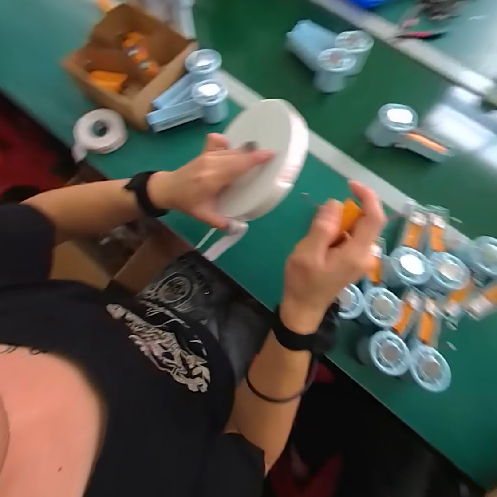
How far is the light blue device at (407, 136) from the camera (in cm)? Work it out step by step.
Edge pixels: (365, 129), (450, 152)
Real size ≈ 17.2 cm
Size in pixels = √((450 − 365)² + (152 − 129)²) = 88 px
Focal length ≈ 260 px
Depth = focal length × real size ÷ size in pixels = 260 × 17.2 ÷ 88 = 50.8 cm
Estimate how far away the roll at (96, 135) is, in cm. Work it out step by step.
Edge pixels: (72, 135), (128, 135)
Real size ≈ 11.4 cm
Size in pixels = 128 − 72 = 56 px
Depth = focal length × real size ÷ size in pixels = 260 × 11.4 ÷ 56 = 52.9 cm
